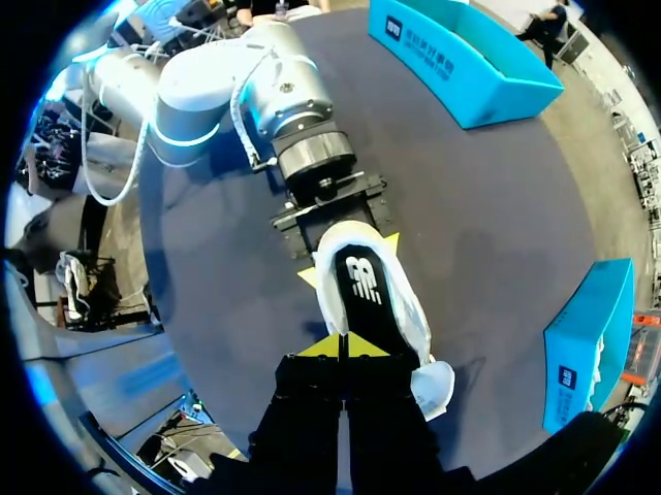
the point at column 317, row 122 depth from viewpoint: 20.3 cm
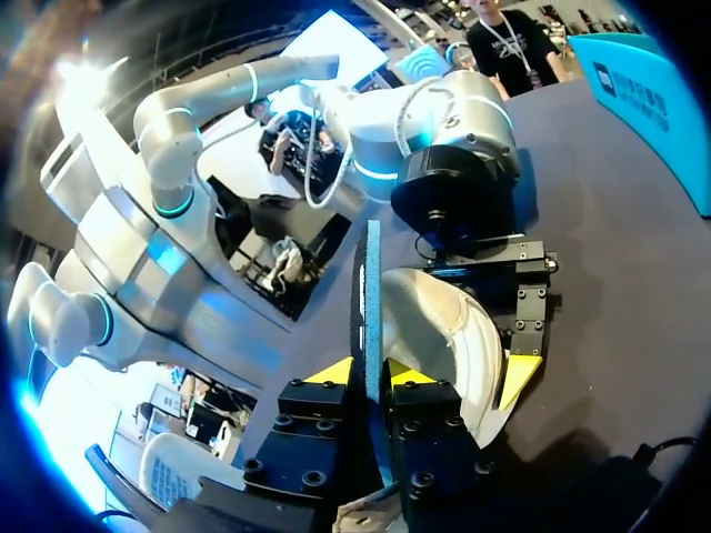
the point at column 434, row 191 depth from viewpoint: 12.7 cm
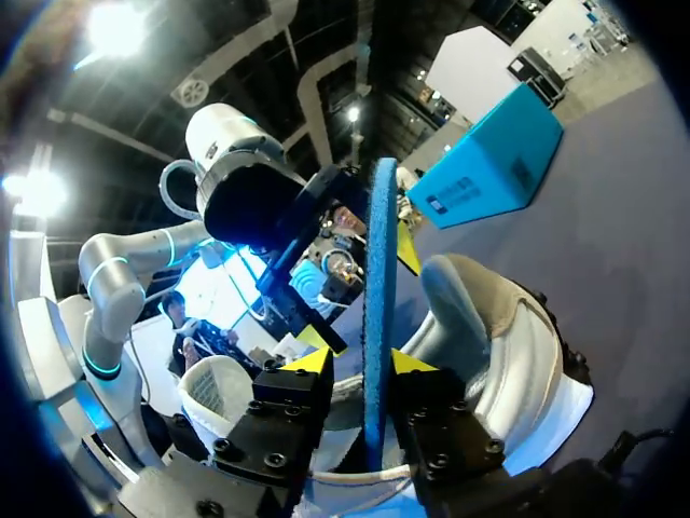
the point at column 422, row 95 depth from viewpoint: 558.0 cm
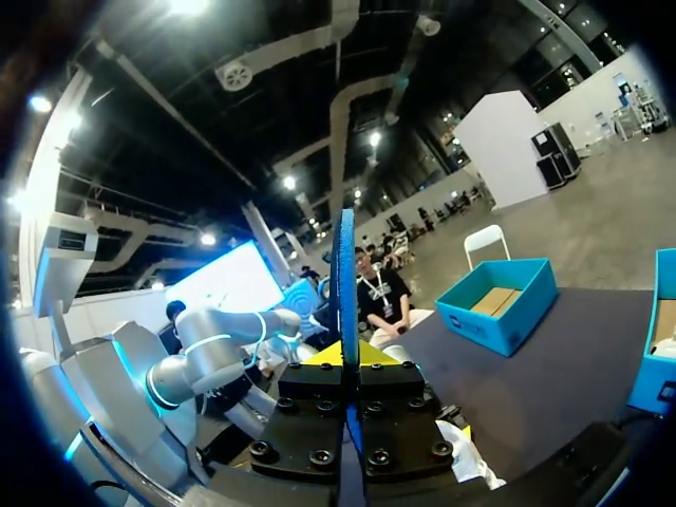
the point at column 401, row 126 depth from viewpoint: 685.8 cm
